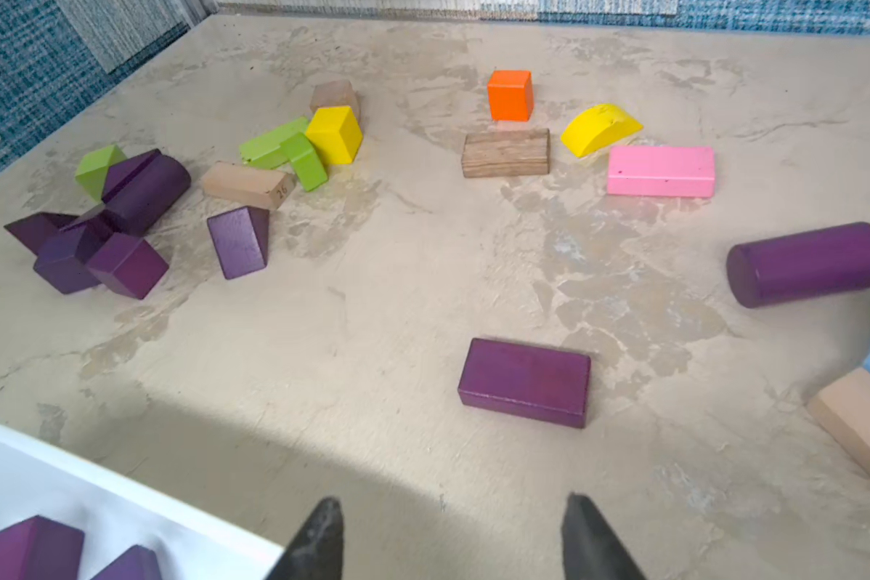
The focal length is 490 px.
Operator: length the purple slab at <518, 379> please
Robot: Estimated 5.9 cm.
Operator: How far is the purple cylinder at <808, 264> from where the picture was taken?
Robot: About 22.6 cm from the camera.
